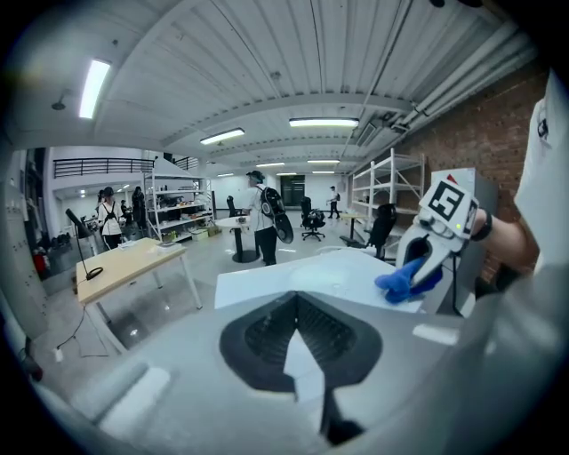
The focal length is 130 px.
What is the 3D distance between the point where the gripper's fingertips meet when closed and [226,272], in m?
2.231

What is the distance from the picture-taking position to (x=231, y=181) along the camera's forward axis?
5068 mm

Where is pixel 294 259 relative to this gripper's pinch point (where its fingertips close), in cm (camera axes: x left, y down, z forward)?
(-9.0, 59.1, 234.0)

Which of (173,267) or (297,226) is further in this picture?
(297,226)

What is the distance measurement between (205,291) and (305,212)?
2765 mm

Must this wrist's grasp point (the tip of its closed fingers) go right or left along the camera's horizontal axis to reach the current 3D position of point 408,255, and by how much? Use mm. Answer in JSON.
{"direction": "right", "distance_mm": 215}

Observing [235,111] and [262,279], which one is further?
[235,111]

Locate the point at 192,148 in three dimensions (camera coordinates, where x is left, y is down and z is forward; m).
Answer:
(2.989, -2.349, 3.238)

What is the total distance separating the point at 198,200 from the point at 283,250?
9.867ft

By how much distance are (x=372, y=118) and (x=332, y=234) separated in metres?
3.081

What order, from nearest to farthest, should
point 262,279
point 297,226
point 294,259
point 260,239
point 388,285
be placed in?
point 388,285 → point 262,279 → point 260,239 → point 294,259 → point 297,226

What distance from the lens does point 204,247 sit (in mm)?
2855

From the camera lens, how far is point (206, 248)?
110.34 inches

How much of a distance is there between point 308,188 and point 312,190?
148mm

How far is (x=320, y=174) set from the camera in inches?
182.69

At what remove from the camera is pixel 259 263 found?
2.294 metres

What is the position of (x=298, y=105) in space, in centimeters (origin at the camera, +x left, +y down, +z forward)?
(-13.6, -187.4, 166.4)

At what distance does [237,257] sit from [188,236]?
2092 mm

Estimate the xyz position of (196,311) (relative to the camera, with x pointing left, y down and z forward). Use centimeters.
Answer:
(103.4, 96.2, 114.1)

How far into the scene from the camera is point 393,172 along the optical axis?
162.9cm

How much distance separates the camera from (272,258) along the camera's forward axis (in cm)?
197.6

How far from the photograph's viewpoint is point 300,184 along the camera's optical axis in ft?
15.926

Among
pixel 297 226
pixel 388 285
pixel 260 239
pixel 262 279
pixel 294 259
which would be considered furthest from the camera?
pixel 297 226

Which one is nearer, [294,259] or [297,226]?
[294,259]

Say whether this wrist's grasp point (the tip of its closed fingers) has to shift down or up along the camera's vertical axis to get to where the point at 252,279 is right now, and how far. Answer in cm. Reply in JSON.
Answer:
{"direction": "down", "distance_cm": 7.7}

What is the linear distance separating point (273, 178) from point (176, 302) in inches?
185.14

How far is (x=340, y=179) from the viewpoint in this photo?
455.4 centimetres
